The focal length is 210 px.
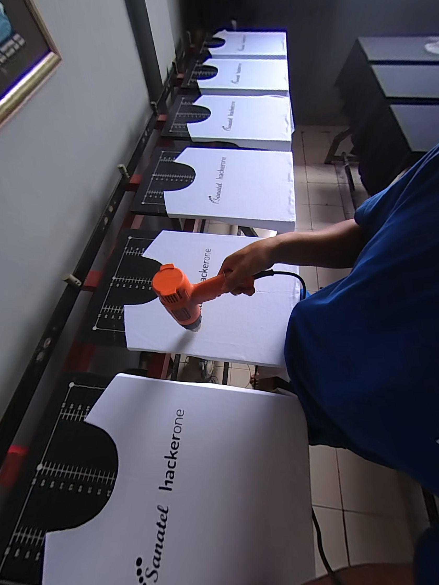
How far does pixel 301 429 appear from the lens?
45.0cm

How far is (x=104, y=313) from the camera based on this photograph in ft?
1.918

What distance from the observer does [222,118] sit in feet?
3.445

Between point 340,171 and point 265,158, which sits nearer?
point 265,158

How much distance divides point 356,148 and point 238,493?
5.892ft

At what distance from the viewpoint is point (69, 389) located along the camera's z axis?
50.0 cm

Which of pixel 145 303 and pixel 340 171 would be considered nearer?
pixel 145 303

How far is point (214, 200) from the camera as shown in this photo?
2.548 feet

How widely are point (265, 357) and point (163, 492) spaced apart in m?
0.347

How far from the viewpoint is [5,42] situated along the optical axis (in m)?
0.474

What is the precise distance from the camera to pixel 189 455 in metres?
0.440

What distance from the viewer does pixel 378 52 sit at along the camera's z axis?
1611mm

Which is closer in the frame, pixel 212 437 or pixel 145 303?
pixel 212 437

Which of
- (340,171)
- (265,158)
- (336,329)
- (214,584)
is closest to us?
(336,329)

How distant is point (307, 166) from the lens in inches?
92.88

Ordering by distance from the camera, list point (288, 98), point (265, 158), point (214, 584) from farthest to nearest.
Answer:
1. point (288, 98)
2. point (265, 158)
3. point (214, 584)

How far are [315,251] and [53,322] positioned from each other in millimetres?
677

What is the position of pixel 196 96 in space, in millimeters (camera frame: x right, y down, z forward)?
(-131, -1110, 1164)

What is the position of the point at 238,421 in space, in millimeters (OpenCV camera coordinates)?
(45, 295, 471)

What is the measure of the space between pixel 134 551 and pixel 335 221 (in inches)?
94.26

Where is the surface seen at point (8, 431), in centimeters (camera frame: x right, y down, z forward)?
(-48.8, 32.1, 47.5)

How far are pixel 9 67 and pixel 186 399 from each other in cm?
88.4

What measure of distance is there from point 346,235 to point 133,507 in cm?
66.6
